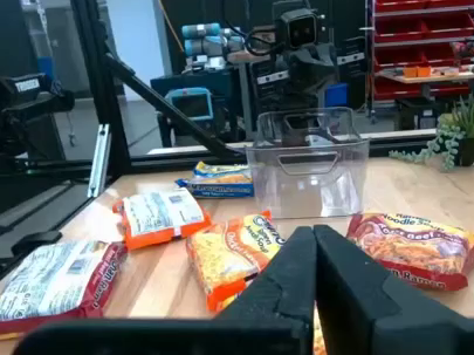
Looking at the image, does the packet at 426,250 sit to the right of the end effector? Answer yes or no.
Yes
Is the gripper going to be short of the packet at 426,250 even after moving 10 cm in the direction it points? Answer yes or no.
Yes
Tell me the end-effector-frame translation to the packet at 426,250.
Right 13.3 cm, down 13.5 cm, forward 21.3 cm
